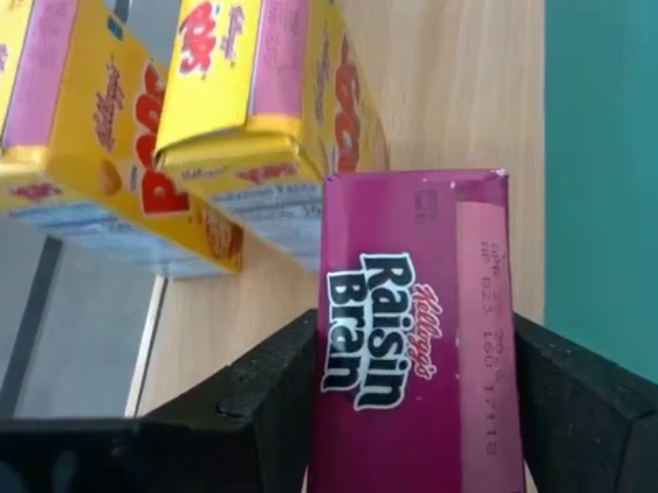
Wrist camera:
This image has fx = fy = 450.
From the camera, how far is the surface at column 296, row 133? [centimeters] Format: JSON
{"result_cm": 11}
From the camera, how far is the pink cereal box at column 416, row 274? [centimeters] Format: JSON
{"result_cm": 9}
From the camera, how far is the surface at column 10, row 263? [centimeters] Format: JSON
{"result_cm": 152}
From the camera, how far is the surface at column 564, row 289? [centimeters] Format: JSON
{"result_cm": 23}
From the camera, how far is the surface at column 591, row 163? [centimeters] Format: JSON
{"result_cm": 25}
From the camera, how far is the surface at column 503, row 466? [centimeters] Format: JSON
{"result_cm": 8}
